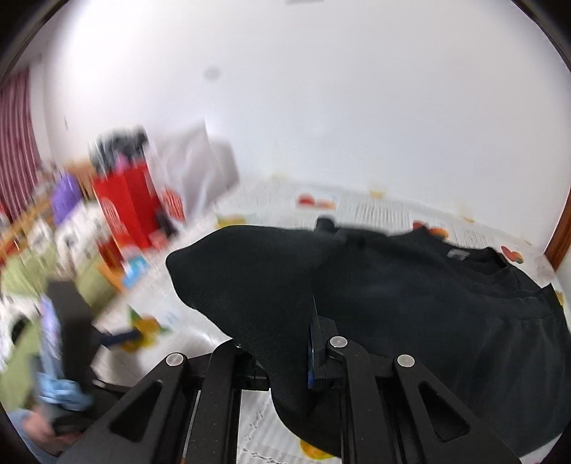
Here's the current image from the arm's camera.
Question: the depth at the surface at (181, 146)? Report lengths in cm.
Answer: 43.5 centimetres

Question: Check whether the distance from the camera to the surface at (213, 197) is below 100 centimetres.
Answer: Yes

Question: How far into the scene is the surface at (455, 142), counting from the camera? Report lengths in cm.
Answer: 32.1 centimetres

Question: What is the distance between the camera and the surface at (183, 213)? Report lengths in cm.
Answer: 51.6 centimetres

